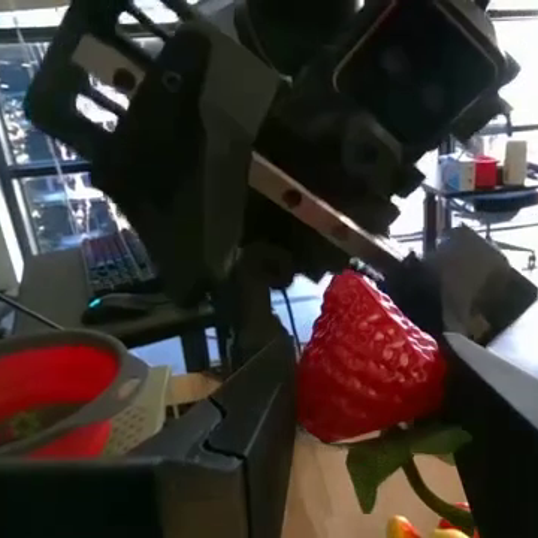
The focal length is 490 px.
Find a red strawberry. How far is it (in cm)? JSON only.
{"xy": [372, 363], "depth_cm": 9.0}
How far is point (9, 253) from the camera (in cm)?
311.4
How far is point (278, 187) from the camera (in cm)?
16.0
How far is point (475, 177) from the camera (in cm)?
230.3
